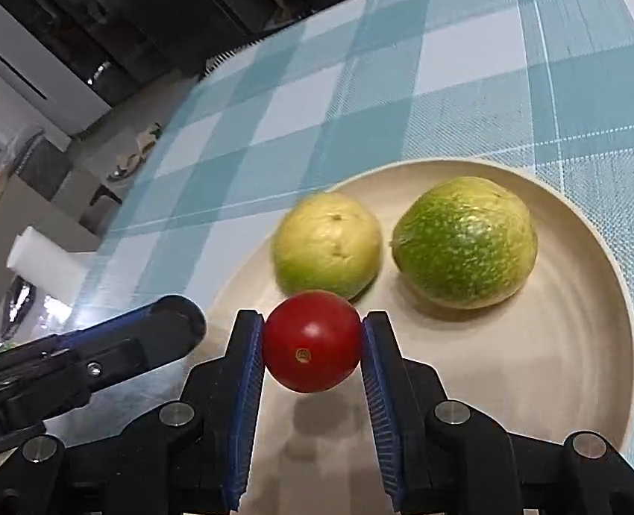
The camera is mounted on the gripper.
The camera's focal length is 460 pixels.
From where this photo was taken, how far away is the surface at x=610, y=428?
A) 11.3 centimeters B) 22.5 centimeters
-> A)
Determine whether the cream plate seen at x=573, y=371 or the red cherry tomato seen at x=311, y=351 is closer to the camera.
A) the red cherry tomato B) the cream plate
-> A)
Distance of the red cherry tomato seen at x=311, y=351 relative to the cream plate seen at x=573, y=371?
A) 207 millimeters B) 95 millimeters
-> B)
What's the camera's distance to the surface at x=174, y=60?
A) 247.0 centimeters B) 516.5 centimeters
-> A)
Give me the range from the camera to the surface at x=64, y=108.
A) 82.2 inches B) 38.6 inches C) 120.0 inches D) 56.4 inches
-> C)
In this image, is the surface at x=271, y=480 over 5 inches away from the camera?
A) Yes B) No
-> A)
